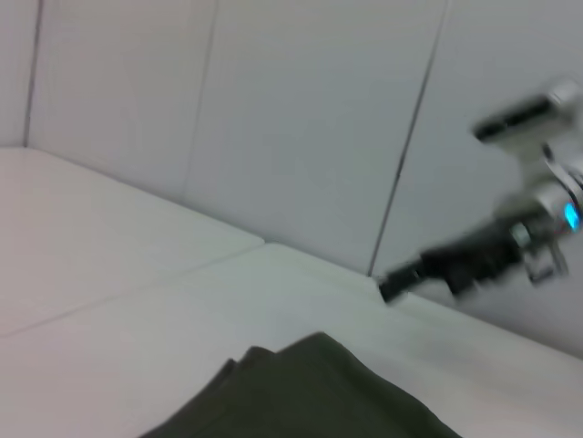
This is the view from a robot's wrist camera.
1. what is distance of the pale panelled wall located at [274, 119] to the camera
roughly 0.915m
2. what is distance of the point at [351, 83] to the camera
roughly 0.853m
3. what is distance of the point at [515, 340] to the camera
roughly 0.784m
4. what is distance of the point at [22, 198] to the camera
roughly 0.841m
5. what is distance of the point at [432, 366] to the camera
roughly 0.638m
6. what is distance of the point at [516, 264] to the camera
roughly 0.492m
